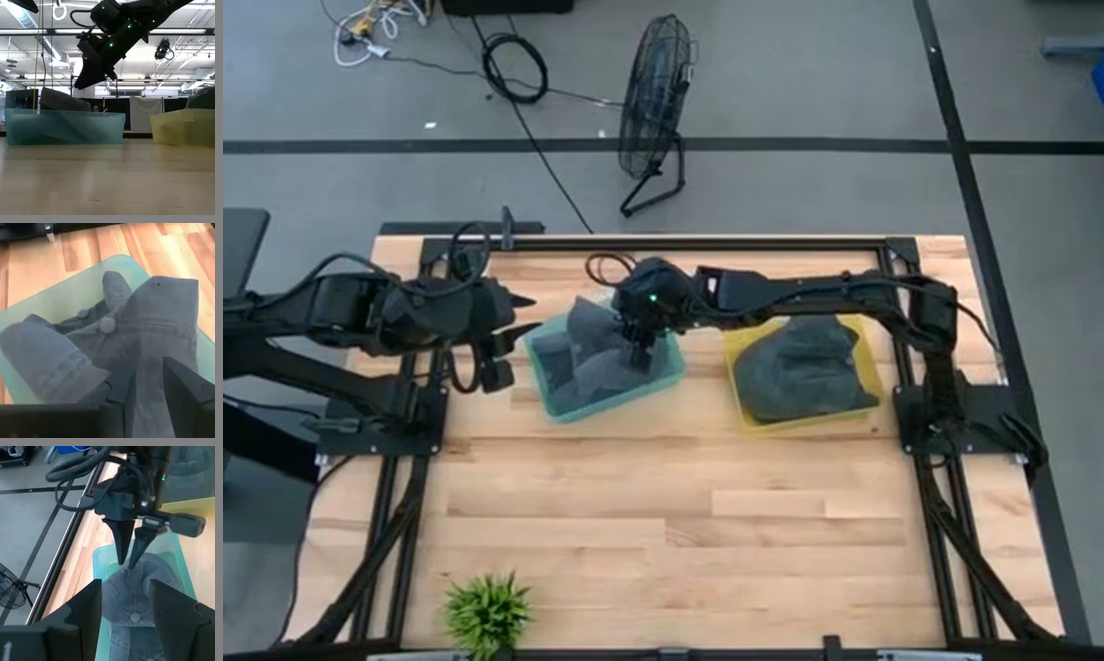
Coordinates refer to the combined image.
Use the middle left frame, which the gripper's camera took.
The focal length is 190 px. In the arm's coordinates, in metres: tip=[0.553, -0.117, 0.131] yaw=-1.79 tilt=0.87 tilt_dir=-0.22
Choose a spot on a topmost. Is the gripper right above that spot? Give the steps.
Topmost: at (152, 324)
Spot straight below the gripper: (142, 404)
Offset right in the picture ~ 0.006 m
Offset up in the picture ~ 0.048 m
Picture right, in the arm's axes = (cos(yaw), sin(yaw)) = (cos(-1.79), sin(-1.79)) = (-0.217, -0.976)
Picture up, in the arm's axes = (-sin(yaw), cos(yaw)) = (0.976, -0.217)
Move = offset right * picture right + offset up * picture up = 0.006 * (-0.217, -0.976) + 0.048 * (0.976, -0.217) = (0.046, -0.016) m
Goal = tip + move = (0.553, -0.117) + (0.046, -0.016) = (0.599, -0.133) m
Distance to move = sqrt(0.046**2 + (-0.016)**2) = 0.049 m
Lined up (within 0.02 m)? 0.049 >= 0.02, so no
